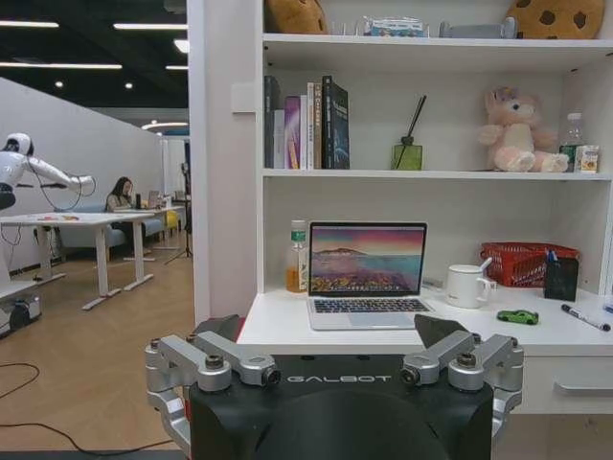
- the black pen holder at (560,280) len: 4.3 inches
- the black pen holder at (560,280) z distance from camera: 38.4 inches
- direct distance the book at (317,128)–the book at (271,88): 6.4 inches
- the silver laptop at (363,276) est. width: 11.0 inches
